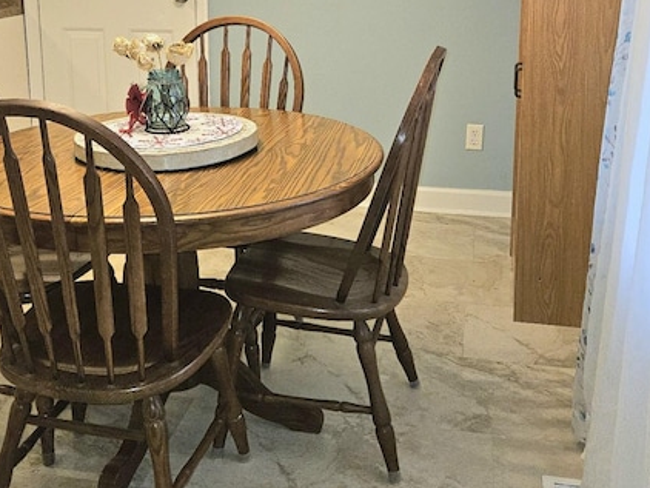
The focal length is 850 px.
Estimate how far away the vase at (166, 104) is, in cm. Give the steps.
Edge pixels: (168, 64), (168, 134)
True size ≈ 16.9 cm
Size in the image = 134 - 64 = 70 px
Distance = focal length · true size / size in the image = 850 · 16.9 / 70 = 205.2 cm
